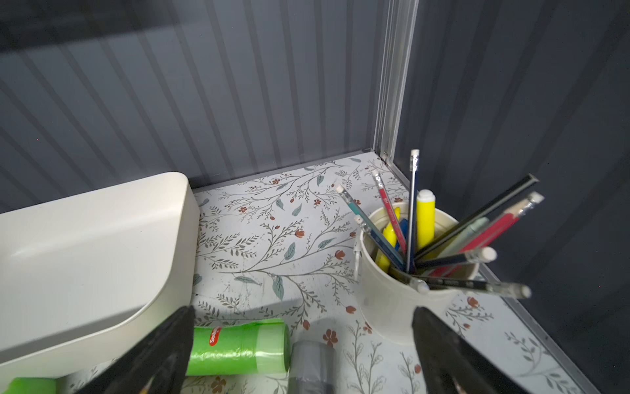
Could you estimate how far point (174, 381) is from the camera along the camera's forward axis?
0.082 meters

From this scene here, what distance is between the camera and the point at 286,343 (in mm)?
235

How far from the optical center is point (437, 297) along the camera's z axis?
0.560 feet

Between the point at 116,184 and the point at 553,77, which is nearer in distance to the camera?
the point at 553,77

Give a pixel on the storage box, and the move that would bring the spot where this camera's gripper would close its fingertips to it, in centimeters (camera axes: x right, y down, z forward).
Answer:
(85,255), offset (-37.1, 4.8, 27.7)

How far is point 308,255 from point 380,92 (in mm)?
351

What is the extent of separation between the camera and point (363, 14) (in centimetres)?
37.9

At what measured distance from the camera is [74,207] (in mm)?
378

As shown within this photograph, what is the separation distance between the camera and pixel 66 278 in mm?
345

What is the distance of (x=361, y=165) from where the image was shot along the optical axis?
49.3 centimetres

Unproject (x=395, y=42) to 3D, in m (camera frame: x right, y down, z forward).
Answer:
(0.167, -0.260, 0.409)

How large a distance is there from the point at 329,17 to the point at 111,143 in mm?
453

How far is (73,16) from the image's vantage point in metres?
0.315

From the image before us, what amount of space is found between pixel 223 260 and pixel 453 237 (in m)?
0.307

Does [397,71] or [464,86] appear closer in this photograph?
[464,86]

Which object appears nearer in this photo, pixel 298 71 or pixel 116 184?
pixel 298 71

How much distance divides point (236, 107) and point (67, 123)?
0.291 metres

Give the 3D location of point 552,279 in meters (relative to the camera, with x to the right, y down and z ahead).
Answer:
(0.286, 0.093, 0.255)
